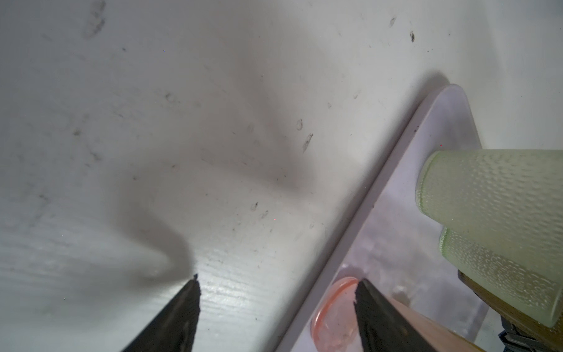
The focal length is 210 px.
Question: Is point <241, 131> farther from the camera than point <311, 280>, or is it the other way around?
Answer: point <311, 280>

Question: Find the depth of point <393, 348>. Give it in metres. Leave out the unit.
Answer: 0.068

Question: in the picture how much farther away point <427, 24> is than point <53, 86>
Give it in metres. Leave out the unit.
Answer: 0.084

